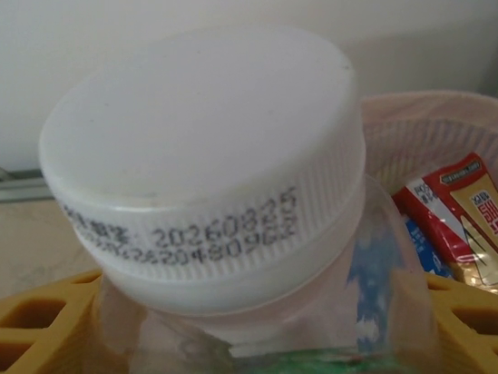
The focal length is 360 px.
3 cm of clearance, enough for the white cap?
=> no
